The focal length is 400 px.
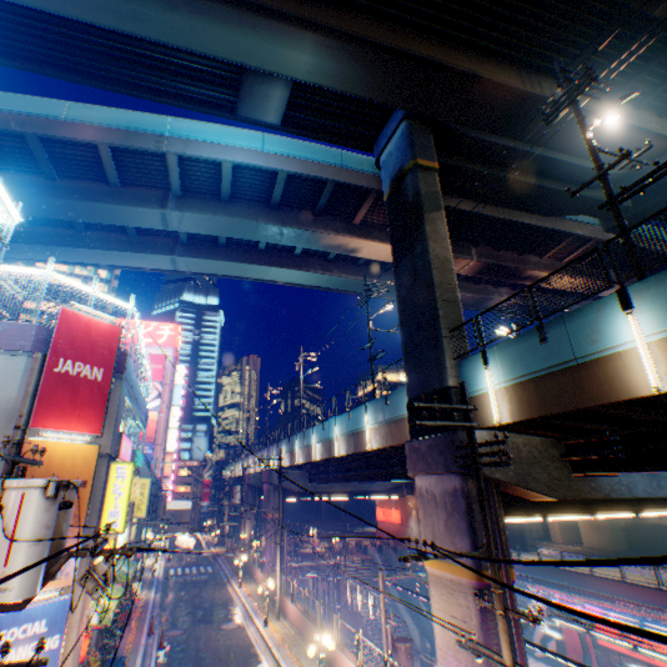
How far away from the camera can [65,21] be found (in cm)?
1562

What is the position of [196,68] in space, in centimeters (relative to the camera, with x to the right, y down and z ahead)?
(-661, -1281, 1809)

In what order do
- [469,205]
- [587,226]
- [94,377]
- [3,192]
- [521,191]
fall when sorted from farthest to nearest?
[587,226]
[469,205]
[521,191]
[94,377]
[3,192]

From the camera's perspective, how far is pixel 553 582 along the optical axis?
3229 cm

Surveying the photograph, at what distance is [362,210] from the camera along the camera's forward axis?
26.5 m

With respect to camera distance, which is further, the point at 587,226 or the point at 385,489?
the point at 385,489

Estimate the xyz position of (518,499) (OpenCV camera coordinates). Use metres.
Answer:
(6.78, 6.04, 15.60)

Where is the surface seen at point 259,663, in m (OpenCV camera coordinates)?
(-3.64, 15.73, 20.09)

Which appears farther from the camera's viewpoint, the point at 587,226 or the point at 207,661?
the point at 587,226

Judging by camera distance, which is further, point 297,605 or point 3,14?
point 297,605

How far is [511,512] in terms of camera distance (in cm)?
1531

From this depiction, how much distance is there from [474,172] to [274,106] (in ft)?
37.4

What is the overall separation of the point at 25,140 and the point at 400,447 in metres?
26.2

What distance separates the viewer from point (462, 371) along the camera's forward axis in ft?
50.8

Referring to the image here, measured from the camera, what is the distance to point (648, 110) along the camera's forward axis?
861 inches

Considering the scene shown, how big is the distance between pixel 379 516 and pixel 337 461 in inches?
1118

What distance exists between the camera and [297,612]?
24197 mm

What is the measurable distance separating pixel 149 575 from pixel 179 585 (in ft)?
16.6

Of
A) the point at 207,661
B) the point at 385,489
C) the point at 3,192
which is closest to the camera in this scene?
the point at 3,192

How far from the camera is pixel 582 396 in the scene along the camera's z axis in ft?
36.0

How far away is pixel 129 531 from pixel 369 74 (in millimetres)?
30351

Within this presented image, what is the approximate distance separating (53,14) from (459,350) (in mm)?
20231

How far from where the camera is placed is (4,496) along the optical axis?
615 centimetres
